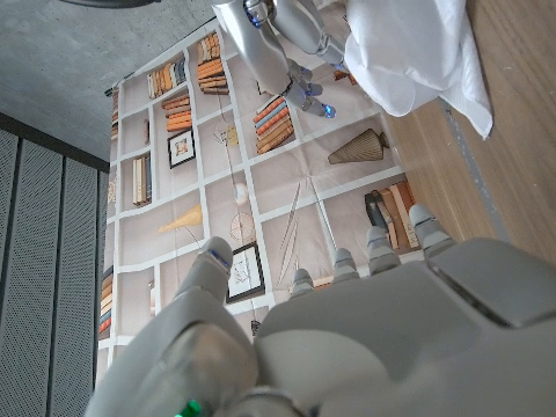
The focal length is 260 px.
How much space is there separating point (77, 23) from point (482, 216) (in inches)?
53.63

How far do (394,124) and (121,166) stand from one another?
33.31 inches

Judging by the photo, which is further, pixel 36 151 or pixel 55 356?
pixel 36 151

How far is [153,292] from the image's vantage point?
0.676 metres

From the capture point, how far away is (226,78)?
0.824m

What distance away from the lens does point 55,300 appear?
1215mm

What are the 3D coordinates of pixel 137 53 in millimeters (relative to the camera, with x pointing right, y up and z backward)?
(-598, 604, -1127)

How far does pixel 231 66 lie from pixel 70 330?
1317 millimetres

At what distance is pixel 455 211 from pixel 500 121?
0.162 m

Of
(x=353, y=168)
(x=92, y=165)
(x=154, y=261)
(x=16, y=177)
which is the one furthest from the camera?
(x=92, y=165)

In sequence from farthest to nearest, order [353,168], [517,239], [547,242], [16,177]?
[16,177]
[353,168]
[517,239]
[547,242]

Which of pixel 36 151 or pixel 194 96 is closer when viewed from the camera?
pixel 194 96

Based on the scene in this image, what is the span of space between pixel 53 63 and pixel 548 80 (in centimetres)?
151.4

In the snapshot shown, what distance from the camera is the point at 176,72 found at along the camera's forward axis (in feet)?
3.041

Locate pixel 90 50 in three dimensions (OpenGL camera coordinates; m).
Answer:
(-0.758, 0.588, -1.079)

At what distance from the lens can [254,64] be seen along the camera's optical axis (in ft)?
0.884

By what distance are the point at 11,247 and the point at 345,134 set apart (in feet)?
4.735

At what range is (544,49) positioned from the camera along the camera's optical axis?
15.8 centimetres

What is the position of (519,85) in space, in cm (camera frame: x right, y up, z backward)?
(17.5, 8.2, -18.4)

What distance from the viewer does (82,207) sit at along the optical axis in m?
1.480

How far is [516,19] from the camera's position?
6.81 inches

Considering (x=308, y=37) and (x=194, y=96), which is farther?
(x=194, y=96)

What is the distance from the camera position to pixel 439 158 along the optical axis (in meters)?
0.357
